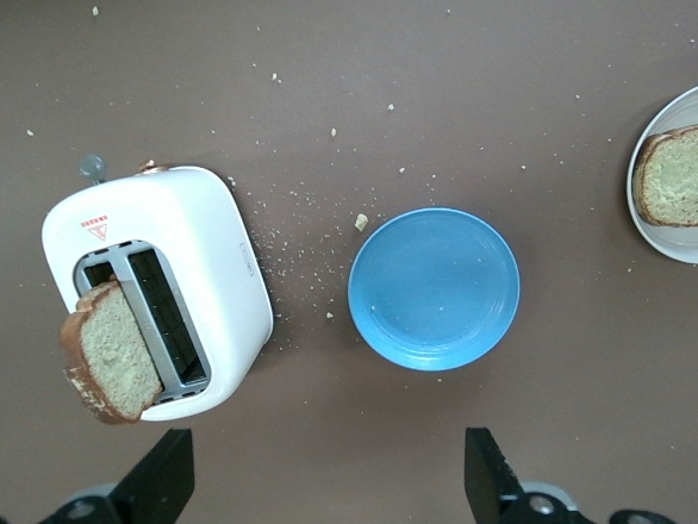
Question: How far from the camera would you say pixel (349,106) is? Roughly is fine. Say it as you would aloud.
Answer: fifty-one centimetres

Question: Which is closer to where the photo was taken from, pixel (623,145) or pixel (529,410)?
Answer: pixel (623,145)

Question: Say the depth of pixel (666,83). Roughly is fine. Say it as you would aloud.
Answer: forty-nine centimetres

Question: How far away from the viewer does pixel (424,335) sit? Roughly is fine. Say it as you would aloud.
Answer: fifty-six centimetres

